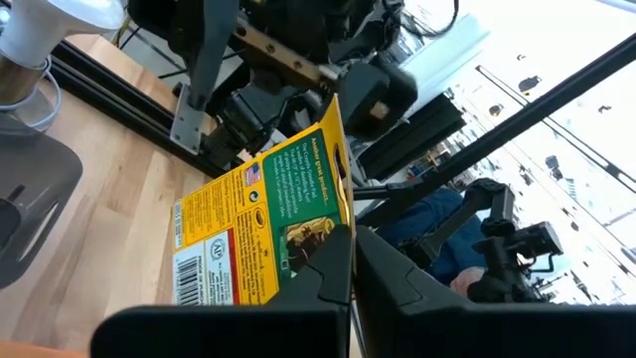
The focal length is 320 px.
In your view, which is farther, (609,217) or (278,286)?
(609,217)

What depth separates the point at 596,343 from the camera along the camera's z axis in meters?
0.04

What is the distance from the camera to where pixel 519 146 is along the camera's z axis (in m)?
3.77

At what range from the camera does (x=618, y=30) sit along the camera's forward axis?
2.91 metres

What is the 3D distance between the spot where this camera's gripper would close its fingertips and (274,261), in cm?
3.7

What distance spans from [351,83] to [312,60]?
0.03 m

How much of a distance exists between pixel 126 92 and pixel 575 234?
12.603ft

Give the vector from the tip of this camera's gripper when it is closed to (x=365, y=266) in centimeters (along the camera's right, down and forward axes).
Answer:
(0.1, 0.2, -2.7)

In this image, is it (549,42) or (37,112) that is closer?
(37,112)

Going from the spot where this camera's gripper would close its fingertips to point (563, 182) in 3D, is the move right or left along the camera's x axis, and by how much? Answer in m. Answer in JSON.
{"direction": "right", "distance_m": 2.495}

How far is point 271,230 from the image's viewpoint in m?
0.14

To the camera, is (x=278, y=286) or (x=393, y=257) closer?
(x=393, y=257)

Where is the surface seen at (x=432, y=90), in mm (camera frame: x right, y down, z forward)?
(1365, -1117, 3916)

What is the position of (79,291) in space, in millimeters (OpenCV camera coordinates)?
(-240, 109, 317)

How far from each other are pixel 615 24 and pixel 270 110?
3936mm

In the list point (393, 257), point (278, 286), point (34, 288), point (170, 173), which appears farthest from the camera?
point (170, 173)

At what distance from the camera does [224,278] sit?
14.2 centimetres

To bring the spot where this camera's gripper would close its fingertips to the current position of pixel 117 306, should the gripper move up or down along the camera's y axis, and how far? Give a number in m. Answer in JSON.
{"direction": "down", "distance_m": 0.111}

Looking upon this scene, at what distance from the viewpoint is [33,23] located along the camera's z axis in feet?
0.90

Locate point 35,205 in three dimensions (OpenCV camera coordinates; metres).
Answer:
(-0.254, 0.020, 0.283)

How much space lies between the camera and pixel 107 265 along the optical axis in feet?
1.16

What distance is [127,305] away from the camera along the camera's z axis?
344mm

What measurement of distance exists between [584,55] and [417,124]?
1.87 meters

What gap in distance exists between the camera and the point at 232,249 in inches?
5.70

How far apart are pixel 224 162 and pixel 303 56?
382mm

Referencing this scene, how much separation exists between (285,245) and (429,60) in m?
4.02

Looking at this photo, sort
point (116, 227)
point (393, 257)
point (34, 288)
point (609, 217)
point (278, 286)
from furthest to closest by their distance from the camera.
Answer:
point (609, 217), point (116, 227), point (34, 288), point (278, 286), point (393, 257)
